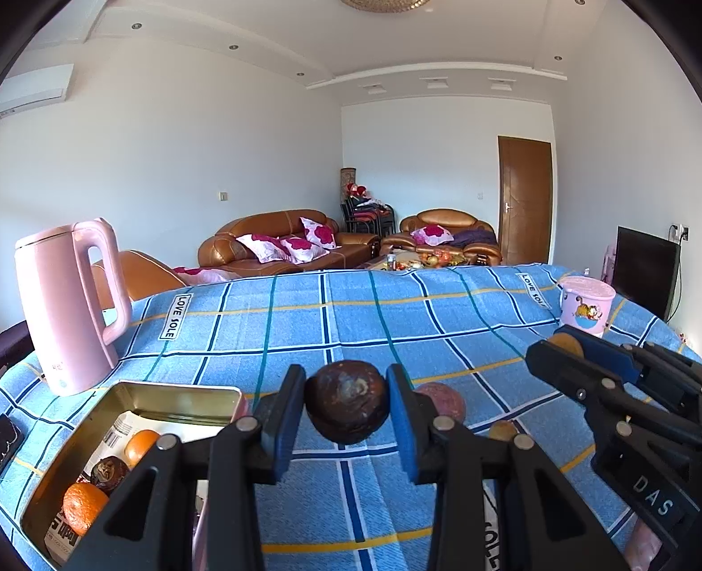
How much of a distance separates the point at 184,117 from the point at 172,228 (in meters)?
1.103

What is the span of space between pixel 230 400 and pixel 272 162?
3.377 meters

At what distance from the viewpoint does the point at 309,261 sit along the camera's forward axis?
2489mm

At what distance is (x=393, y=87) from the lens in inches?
131.55

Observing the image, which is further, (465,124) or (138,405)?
(465,124)

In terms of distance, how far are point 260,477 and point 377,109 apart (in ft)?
16.209

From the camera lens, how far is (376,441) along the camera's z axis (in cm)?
19.1

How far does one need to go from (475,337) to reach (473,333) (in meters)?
0.011

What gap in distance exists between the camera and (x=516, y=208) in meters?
3.465

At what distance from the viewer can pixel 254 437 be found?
0.070m

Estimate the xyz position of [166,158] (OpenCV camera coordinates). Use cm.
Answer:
(-161.6, -115.8, 183.1)

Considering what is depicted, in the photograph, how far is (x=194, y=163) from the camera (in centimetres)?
210.4

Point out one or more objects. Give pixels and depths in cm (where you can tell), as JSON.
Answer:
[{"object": "pink lidded cup", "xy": [586, 306]}, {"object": "gold tin box", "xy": [183, 397], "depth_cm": 19.1}, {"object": "blue cloth", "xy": [353, 319], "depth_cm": 36.9}, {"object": "pink kettle", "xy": [69, 306]}, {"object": "dark brown wrinkled fruit", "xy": [347, 402], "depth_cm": 10.2}]

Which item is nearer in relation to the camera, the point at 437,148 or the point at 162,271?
the point at 162,271

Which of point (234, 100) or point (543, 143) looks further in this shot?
point (543, 143)

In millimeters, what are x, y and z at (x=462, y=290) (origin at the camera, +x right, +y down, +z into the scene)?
(182, 7, 421)

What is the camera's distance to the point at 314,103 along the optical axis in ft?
11.500

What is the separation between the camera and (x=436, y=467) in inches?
2.43
